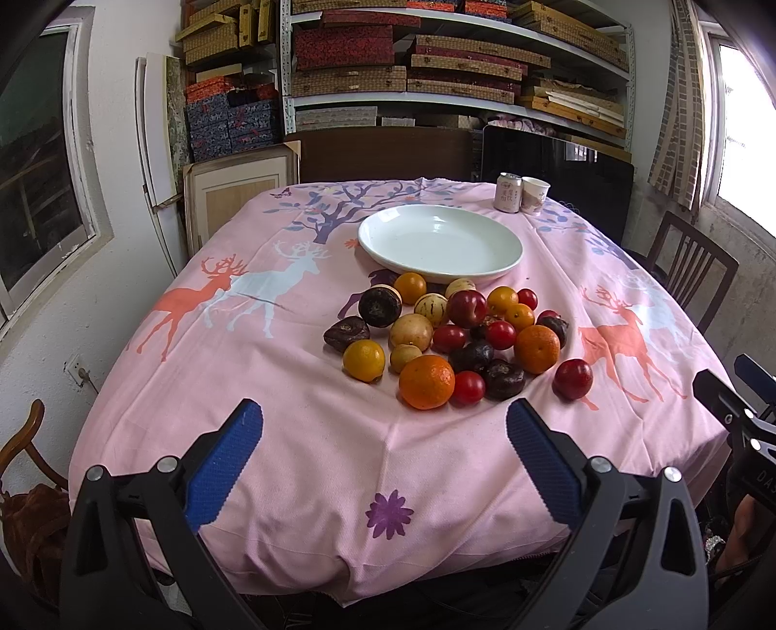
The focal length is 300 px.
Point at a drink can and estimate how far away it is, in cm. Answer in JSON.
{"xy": [508, 197], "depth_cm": 62.1}
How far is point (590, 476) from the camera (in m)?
0.057
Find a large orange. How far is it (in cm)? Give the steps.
Position in the image: (427, 379)
Opposite edges: (398, 382), (454, 382)
Apparent size = 454 - 398 = 56 px
Actual size ~ 4.5 cm
Depth = focal length * actual size / apparent size = 300 * 4.5 / 56 = 24.1 cm
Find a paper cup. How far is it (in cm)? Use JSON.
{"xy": [534, 189], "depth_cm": 59.4}
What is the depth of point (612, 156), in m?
1.103
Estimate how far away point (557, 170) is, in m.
1.168
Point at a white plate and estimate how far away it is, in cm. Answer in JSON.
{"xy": [445, 244], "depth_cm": 47.5}
